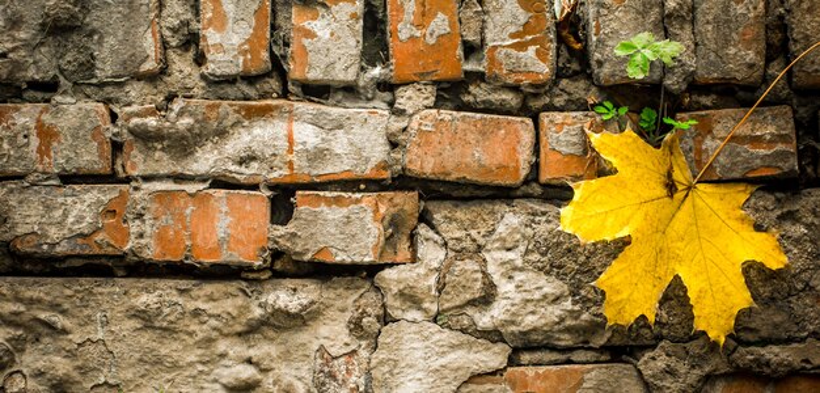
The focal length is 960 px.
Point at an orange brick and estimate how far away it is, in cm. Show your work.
Location: (350, 227)
Endpoints: (271, 235), (415, 224)
Span in pixels = sqrt((415 - 271)^2 + (235 - 224)^2) = 144 px
Physical span: about 13.4 cm
Depth = focal length * physical span / span in pixels = 960 * 13.4 / 144 = 89.3 cm
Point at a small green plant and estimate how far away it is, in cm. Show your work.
Location: (647, 53)
Endpoints: (616, 54), (683, 47)
Span in pixels = sqrt((683 - 616)^2 + (54 - 47)^2) = 67 px
Physical span: about 5.9 cm
Depth = focal length * physical span / span in pixels = 960 * 5.9 / 67 = 84.5 cm
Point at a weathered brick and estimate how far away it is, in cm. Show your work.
Location: (256, 142)
Endpoints: (127, 139), (389, 147)
Span in pixels = sqrt((389 - 127)^2 + (147 - 139)^2) = 262 px
Physical span: about 24.4 cm
Depth = focal length * physical span / span in pixels = 960 * 24.4 / 262 = 89.4 cm
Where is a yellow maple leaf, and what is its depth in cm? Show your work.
Location: (668, 233)
Endpoints: (590, 139), (749, 304)
Span in pixels = sqrt((749 - 590)^2 + (304 - 139)^2) = 229 px
Physical span: about 20.4 cm
Depth = focal length * physical span / span in pixels = 960 * 20.4 / 229 = 85.5 cm
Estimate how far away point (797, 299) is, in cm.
90.4
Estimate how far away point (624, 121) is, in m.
0.91
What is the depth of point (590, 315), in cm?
90.5
